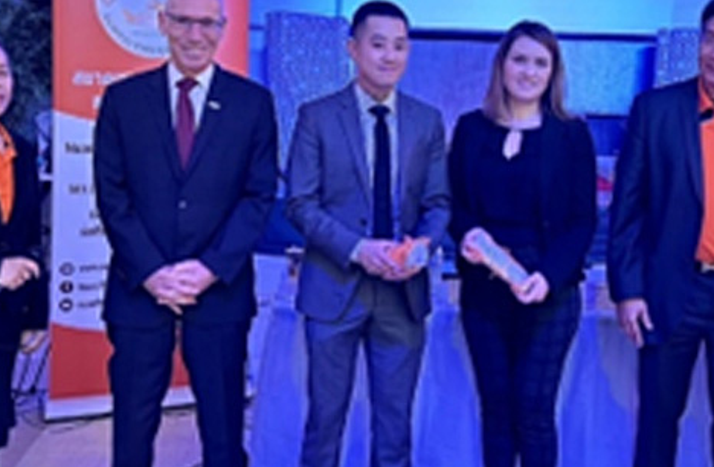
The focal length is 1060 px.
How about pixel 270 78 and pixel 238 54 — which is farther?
pixel 270 78

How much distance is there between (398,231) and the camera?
284cm

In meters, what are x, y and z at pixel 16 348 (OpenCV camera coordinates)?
(-0.84, 0.29, 2.70)

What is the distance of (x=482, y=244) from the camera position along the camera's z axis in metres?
2.68

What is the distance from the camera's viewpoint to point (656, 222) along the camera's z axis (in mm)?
2801

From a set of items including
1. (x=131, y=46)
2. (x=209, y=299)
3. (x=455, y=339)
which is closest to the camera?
(x=209, y=299)

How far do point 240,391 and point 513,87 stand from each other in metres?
1.08

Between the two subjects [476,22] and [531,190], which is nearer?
[531,190]

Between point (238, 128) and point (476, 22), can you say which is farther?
point (476, 22)

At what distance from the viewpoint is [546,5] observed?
912 cm

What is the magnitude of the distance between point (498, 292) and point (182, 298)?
82cm

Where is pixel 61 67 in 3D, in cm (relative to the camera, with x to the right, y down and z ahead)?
(-114, -64, 427)

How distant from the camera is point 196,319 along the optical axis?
2.73 meters

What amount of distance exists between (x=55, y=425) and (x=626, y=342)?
7.93ft

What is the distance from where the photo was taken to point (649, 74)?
911 centimetres

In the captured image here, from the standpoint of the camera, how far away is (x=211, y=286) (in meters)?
2.71

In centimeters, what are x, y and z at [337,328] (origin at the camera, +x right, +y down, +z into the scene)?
(-5, 25, 281)

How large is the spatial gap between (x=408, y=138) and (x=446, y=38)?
6479 mm

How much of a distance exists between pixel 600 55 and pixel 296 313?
257 inches

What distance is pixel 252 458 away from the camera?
329 cm

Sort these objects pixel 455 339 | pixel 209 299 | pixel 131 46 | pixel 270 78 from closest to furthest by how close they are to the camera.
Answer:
pixel 209 299
pixel 455 339
pixel 131 46
pixel 270 78

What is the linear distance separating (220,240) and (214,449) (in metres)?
0.55

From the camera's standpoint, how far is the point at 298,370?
3242mm
